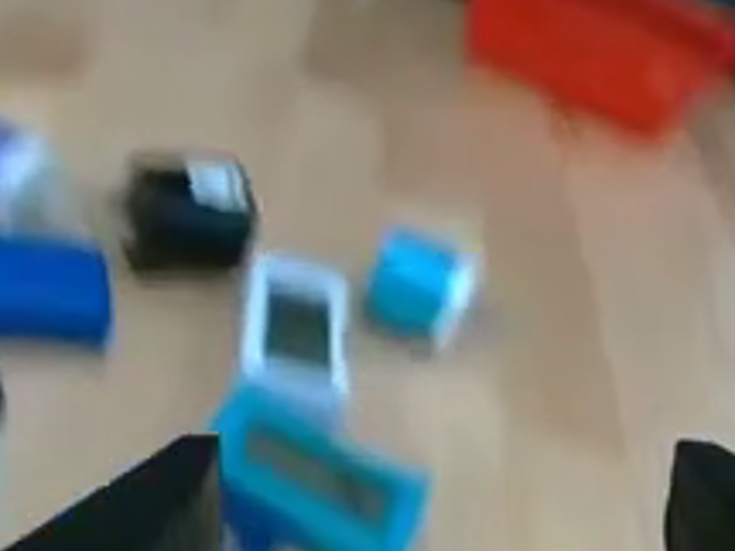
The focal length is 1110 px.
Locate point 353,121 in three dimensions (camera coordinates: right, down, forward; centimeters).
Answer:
(-0.7, -7.5, 54.3)

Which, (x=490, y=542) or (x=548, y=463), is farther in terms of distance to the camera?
(x=548, y=463)

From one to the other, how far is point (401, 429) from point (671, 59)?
1.134 ft

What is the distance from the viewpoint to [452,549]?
327 mm

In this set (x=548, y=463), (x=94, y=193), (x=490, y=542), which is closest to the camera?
(x=490, y=542)

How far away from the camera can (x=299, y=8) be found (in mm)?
648

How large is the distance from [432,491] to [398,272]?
85 millimetres

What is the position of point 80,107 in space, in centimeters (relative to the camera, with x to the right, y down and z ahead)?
(-12.2, -7.1, 46.7)

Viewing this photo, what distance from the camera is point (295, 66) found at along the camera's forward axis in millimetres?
576

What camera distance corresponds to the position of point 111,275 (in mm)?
376

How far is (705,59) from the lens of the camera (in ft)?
2.22

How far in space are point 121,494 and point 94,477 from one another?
0.734ft

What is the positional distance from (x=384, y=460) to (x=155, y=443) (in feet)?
0.24

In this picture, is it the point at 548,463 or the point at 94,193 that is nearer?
the point at 548,463

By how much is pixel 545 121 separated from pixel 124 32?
0.24 m

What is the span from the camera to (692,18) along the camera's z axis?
2.252ft

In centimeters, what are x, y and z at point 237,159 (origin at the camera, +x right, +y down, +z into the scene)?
(-5.6, -5.0, 47.5)

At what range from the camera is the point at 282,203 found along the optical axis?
455 mm

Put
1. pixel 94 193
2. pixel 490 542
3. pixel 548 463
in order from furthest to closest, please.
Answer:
pixel 94 193
pixel 548 463
pixel 490 542

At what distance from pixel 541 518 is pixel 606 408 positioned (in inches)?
3.03

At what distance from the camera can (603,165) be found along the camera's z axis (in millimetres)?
604

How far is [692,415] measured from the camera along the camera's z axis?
43.1 centimetres
